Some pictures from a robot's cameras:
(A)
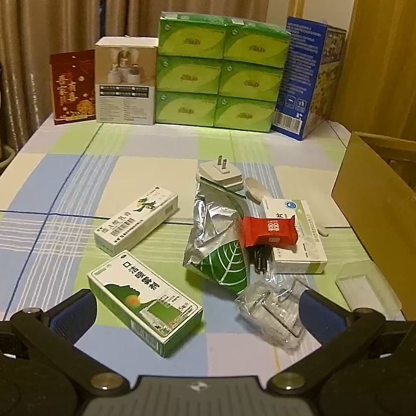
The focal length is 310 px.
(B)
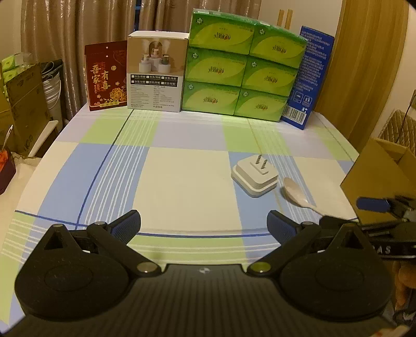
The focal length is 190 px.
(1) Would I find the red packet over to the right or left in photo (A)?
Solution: Right
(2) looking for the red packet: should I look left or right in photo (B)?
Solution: Left
